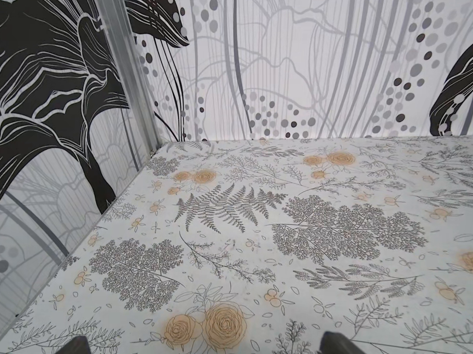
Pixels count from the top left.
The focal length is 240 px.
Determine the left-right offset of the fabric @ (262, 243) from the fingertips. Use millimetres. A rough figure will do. right: 69
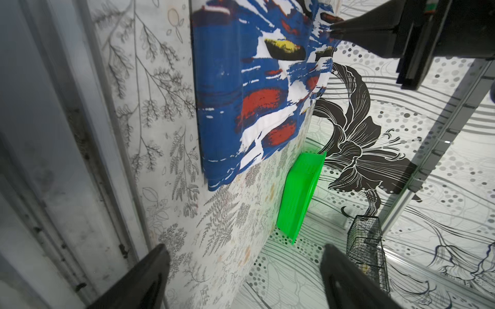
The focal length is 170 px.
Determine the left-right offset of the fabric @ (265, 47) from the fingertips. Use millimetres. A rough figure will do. right: 22
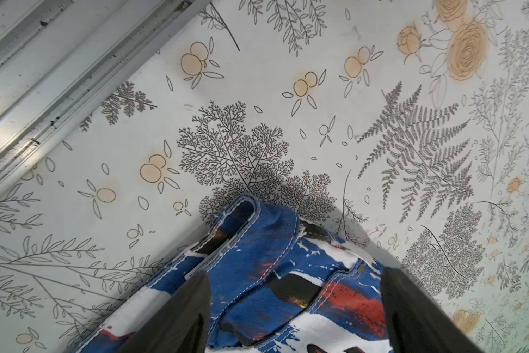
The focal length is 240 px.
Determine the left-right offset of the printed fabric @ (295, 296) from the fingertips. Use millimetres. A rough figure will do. right: 2
